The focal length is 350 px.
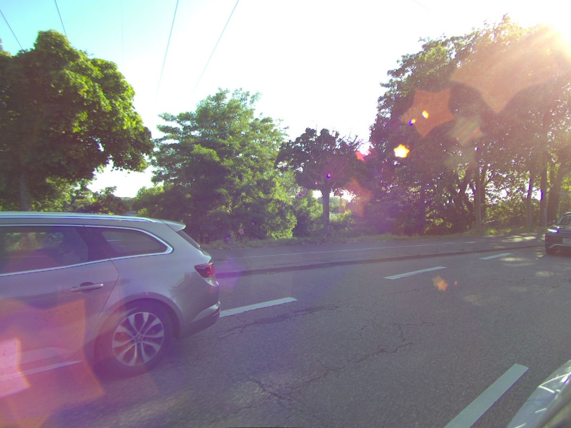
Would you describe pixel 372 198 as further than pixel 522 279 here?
Yes

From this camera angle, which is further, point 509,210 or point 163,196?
point 509,210

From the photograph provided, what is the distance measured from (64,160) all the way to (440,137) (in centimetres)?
1897

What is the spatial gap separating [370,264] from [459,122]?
13.1 meters

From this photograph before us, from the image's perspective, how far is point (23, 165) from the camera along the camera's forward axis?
849cm

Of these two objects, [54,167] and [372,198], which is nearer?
[54,167]

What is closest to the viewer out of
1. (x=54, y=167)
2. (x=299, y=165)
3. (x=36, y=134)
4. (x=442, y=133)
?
(x=36, y=134)

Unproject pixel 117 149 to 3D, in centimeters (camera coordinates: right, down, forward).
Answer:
(-484, -179, 991)

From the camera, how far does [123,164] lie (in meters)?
10.8

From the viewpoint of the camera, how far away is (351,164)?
14.9 m

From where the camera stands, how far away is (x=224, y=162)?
24.9 m

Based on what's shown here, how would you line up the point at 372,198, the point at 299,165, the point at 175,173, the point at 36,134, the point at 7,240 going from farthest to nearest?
the point at 372,198, the point at 175,173, the point at 299,165, the point at 36,134, the point at 7,240

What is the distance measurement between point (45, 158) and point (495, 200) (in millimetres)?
41981

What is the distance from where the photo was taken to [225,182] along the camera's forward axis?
85.2 feet

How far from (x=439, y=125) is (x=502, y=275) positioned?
1397 centimetres

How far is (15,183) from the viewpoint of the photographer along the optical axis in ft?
28.2

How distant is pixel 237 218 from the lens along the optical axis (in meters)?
27.0

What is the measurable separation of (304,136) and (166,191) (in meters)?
12.6

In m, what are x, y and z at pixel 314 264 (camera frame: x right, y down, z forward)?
(0.76, 1.29, 9.53)

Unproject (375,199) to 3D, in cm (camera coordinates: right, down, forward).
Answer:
(788, -120, 3187)

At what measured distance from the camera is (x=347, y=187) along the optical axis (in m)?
14.6

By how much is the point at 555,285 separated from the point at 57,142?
11.6 m

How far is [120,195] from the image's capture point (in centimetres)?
1428
